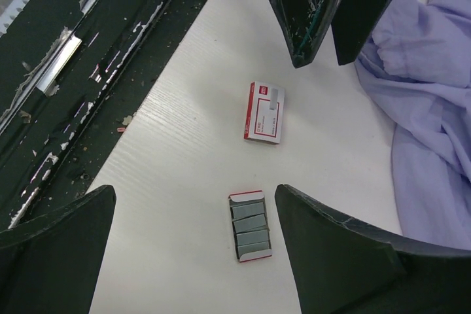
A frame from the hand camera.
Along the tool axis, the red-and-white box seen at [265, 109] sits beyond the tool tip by 16.7 centimeters.
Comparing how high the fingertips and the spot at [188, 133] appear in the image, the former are lower.
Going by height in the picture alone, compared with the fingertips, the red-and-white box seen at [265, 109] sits higher.
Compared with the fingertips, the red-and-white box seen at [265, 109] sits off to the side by 7.9 centimeters to the right.
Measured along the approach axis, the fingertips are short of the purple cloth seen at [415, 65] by 19.2 centimeters.
